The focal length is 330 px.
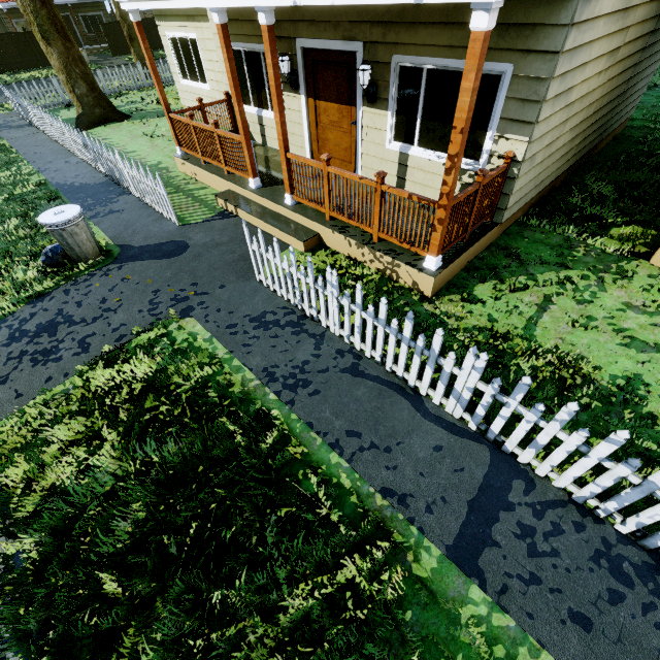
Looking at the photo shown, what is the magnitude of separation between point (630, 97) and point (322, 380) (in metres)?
10.5

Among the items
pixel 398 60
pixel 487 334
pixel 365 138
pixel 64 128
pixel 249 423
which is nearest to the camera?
pixel 249 423

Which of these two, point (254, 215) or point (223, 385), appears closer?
point (223, 385)

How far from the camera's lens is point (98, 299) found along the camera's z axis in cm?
554

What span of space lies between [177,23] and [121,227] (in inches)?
309

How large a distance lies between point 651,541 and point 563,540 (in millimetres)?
642

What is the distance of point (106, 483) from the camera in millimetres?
3504

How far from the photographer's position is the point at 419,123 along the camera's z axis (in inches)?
225

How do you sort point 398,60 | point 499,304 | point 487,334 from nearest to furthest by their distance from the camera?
point 487,334
point 499,304
point 398,60

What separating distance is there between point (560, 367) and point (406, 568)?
2.88 meters

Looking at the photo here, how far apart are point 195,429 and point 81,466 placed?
1.29m

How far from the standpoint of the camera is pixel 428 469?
11.0 ft

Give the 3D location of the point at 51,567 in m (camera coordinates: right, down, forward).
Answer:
(-2.51, 2.14, 2.97)

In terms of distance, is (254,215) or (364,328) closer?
(364,328)

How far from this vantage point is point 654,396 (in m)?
3.70

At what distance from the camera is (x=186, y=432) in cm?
372

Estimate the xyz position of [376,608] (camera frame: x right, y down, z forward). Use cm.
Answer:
(36, 214, 253)

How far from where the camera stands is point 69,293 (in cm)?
571

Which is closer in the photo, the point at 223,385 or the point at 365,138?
the point at 223,385

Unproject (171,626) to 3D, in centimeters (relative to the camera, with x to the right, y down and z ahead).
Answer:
(-121, 226, 252)

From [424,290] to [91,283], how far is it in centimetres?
575

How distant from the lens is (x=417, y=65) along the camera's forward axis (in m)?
5.23

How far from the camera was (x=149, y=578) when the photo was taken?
2.83 m
